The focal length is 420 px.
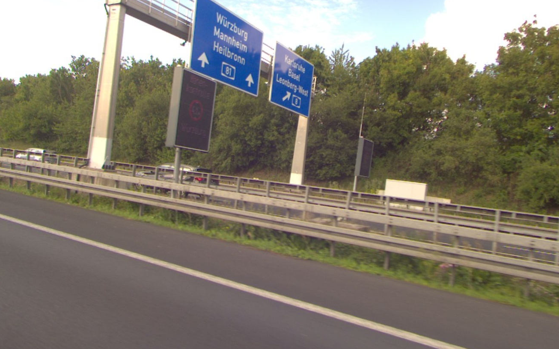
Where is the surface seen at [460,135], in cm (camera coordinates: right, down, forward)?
(1292, -268, 3033)

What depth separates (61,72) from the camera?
192 ft

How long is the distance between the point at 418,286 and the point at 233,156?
30.7m

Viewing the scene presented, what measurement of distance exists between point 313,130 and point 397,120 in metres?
7.03

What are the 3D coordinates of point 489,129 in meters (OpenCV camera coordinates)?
(13.82, -2.83, 28.01)

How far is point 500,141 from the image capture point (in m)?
30.6

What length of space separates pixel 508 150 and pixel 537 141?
6.12ft

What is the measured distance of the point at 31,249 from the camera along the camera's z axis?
6758 mm

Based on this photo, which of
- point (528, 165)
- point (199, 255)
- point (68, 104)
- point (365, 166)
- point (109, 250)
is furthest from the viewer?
point (68, 104)

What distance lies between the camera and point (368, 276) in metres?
8.28

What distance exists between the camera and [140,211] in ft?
44.5

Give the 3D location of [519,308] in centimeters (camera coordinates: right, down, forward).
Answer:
(410, 220, 717)

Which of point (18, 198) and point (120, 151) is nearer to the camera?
point (18, 198)

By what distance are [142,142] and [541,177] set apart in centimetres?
3492

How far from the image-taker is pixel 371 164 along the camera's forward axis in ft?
96.8

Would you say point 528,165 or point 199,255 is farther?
point 528,165

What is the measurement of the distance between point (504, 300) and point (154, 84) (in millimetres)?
46475

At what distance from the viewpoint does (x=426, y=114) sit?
32.3 m

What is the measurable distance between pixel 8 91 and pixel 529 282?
8275 centimetres

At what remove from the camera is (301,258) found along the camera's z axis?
9172 mm

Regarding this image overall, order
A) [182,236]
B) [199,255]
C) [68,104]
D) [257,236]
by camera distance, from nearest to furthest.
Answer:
[199,255], [182,236], [257,236], [68,104]

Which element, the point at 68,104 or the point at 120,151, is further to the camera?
the point at 68,104

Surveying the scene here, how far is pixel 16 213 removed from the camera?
34.0ft
